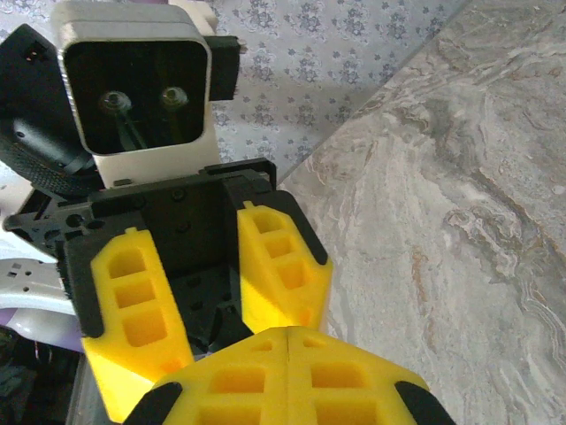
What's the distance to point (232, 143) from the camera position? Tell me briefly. Approximately 68.5 centimetres.
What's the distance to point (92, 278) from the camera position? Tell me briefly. Approximately 10.5 centimetres.
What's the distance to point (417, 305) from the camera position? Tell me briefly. Approximately 38.1 centimetres.
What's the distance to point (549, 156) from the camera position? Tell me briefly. Approximately 36.6 centimetres.
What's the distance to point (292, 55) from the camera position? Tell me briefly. Approximately 61.9 centimetres.
